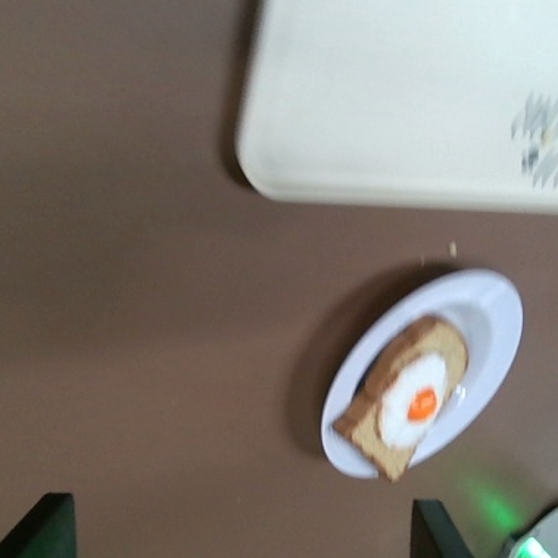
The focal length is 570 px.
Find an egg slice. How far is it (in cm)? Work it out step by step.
Location: (411, 402)
Edge pixels: (387, 443), (438, 356)
Span in the image = √((438 - 387)² + (443 - 356)²) = 101 px
Actual span ≈ 8.8 cm
Depth = focal length × actual span / span in the image = 570 × 8.8 / 101 = 49.7 cm
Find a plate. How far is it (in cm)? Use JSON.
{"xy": [479, 301], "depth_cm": 48.7}
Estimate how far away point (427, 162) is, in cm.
40.9
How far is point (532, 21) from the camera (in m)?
0.39
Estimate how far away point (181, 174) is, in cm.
32.7
